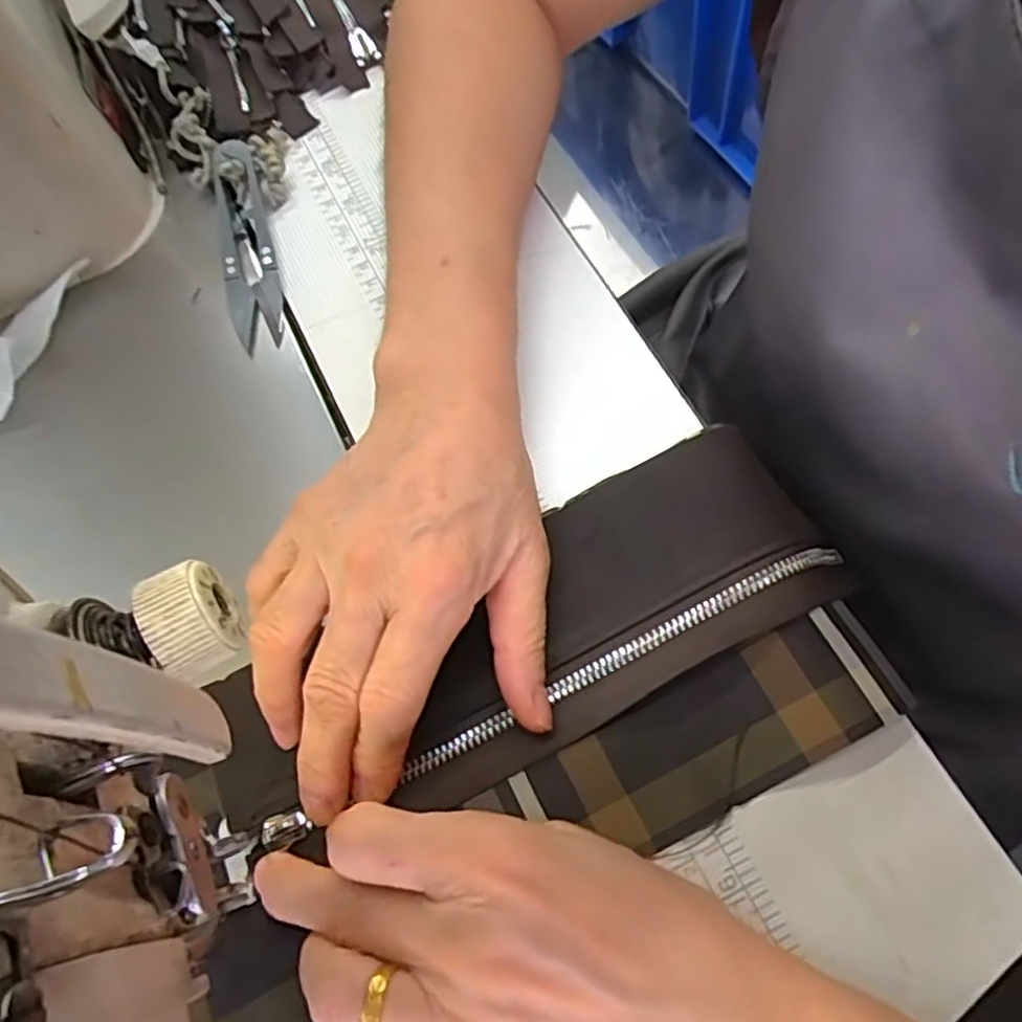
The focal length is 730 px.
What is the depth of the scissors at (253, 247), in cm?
31.4
